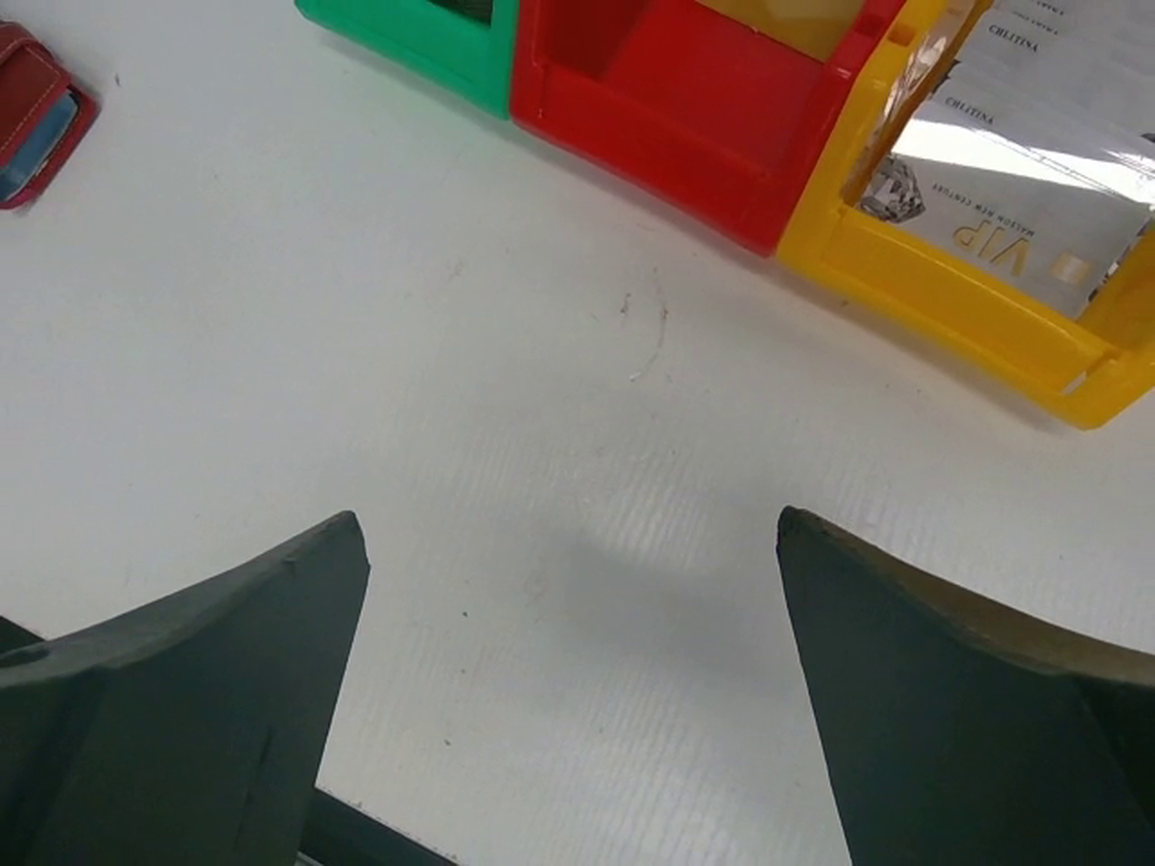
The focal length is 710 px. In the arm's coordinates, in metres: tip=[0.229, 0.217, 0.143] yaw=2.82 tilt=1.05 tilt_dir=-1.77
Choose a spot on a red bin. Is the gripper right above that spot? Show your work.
Red bin: at (683, 100)
Going straight down, the gripper lands at: (651, 538)
Error right in the image ≈ 0.019 m
Error up in the image ≈ 0.181 m
Image right, in the arm's axes = (cos(yaw), sin(yaw)) = (cos(2.82), sin(2.82)) = (-0.949, 0.316)
Image up, in the arm's axes = (-sin(yaw), cos(yaw)) = (-0.316, -0.949)
Move = error right · image right + error up · image up = 0.019 · (-0.949, 0.316) + 0.181 · (-0.316, -0.949) = (-0.075, -0.166) m
Goal = tip + move = (0.229, 0.217) + (-0.075, -0.166) = (0.154, 0.051) m
Distance to move = √((-0.075)² + (-0.166)²) = 0.182 m
Lined up (within 0.02 m)? 0.182 ≥ 0.02, so no
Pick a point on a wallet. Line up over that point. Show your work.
Wallet: at (46, 109)
Going straight down, the gripper lands at: (651, 538)
Error right in the image ≈ -0.295 m
Error up in the image ≈ 0.216 m
Image right, in the arm's axes = (cos(yaw), sin(yaw)) = (cos(2.82), sin(2.82)) = (-0.949, 0.316)
Image up, in the arm's axes = (-sin(yaw), cos(yaw)) = (-0.316, -0.949)
Move = error right · image right + error up · image up = -0.295 · (-0.949, 0.316) + 0.216 · (-0.316, -0.949) = (0.212, -0.298) m
Goal = tip + move = (0.229, 0.217) + (0.212, -0.298) = (0.441, -0.081) m
Distance to move = √(0.212² + (-0.298)²) = 0.366 m
Lined up to begin with (within 0.02 m)? 0.366 ≥ 0.02, so no
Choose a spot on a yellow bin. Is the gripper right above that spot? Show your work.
Yellow bin: at (1085, 368)
Going straight down, the gripper lands at: (651, 538)
Error right in the image ≈ 0.142 m
Error up in the image ≈ 0.049 m
Image right, in the arm's axes = (cos(yaw), sin(yaw)) = (cos(2.82), sin(2.82)) = (-0.949, 0.316)
Image up, in the arm's axes = (-sin(yaw), cos(yaw)) = (-0.316, -0.949)
Move = error right · image right + error up · image up = 0.142 · (-0.949, 0.316) + 0.049 · (-0.316, -0.949) = (-0.150, -0.002) m
Goal = tip + move = (0.229, 0.217) + (-0.150, -0.002) = (0.079, 0.215) m
Distance to move = √((-0.150)² + (-0.002)²) = 0.150 m
Lined up (within 0.02 m)? 0.150 ≥ 0.02, so no
